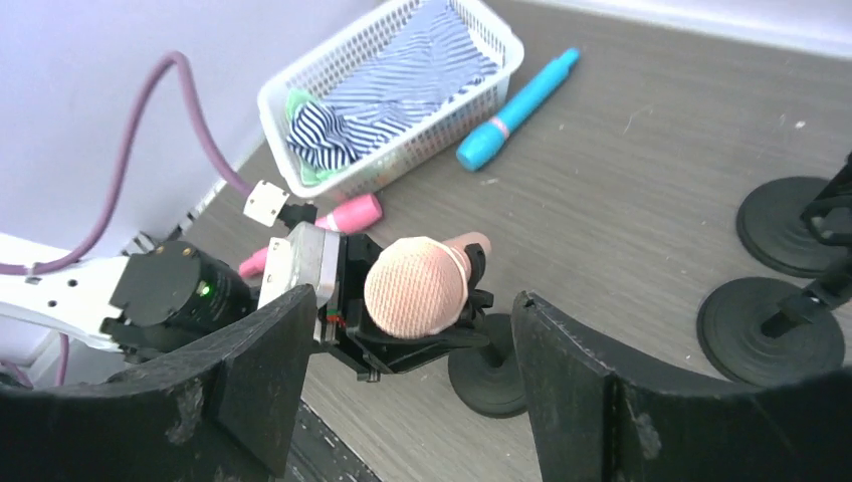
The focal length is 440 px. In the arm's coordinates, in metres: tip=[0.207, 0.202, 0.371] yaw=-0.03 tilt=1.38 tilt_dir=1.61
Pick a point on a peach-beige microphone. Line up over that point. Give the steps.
Peach-beige microphone: pixel (415, 285)
Going straight down, the gripper lands at: (527, 419)
Error right in the picture ≈ -0.016 m
Error up in the picture ≈ 0.029 m
Picture right, in the arm's axes = (cos(yaw), sin(yaw)) = (cos(-0.03), sin(-0.03)) = (1.000, -0.030)
Picture up, in the arm's axes = (-sin(yaw), cos(yaw)) = (0.030, 1.000)
Move = error right × picture right + error up × picture up = -0.016 × (1.000, -0.030) + 0.029 × (0.030, 1.000) = (-0.015, 0.029) m
New position = tip + move = (0.207, 0.202) + (-0.015, 0.029) = (0.192, 0.231) m
Distance to move = √((-0.015)² + 0.029²) = 0.033 m
Lined up before the move (within 0.02 m)? 0.033 ≥ 0.02, so no
